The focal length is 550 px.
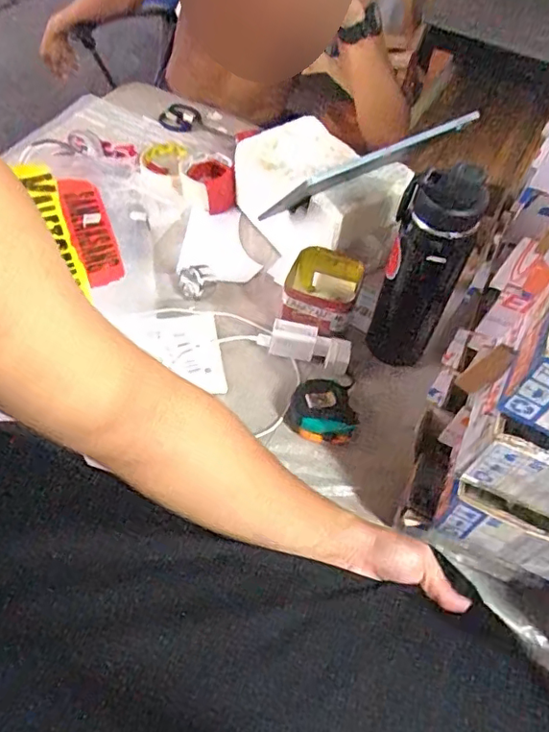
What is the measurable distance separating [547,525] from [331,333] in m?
0.349

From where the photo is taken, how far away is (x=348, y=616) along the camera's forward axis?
0.467 m

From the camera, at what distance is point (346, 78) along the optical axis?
1.018 m

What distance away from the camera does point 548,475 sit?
1.339 feet

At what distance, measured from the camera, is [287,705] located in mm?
439

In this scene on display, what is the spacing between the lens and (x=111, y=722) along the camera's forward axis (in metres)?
0.427

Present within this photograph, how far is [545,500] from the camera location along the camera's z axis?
1.429 feet

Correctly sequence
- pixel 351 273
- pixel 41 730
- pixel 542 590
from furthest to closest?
pixel 351 273 → pixel 542 590 → pixel 41 730

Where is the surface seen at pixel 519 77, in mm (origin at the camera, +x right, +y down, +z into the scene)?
(545, -640, 1216)

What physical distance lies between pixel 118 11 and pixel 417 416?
1353mm

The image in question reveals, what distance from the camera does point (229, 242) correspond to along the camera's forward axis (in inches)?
34.13

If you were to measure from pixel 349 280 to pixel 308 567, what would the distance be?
0.403 metres

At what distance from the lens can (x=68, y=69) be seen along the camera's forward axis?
152.8cm

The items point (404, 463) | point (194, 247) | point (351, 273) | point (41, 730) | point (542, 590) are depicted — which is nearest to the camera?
point (41, 730)

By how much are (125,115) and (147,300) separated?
0.493 m

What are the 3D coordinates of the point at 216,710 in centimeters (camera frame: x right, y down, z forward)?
(-4.6, 27.4, 43.6)

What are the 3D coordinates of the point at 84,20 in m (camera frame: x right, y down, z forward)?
(-0.490, -0.891, 1.415)

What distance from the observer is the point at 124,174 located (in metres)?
0.940

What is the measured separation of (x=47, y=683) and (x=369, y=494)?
1.213 feet

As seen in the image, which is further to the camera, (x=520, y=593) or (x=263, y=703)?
(x=520, y=593)

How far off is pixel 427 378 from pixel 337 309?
0.517 ft

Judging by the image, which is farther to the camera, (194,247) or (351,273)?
(194,247)
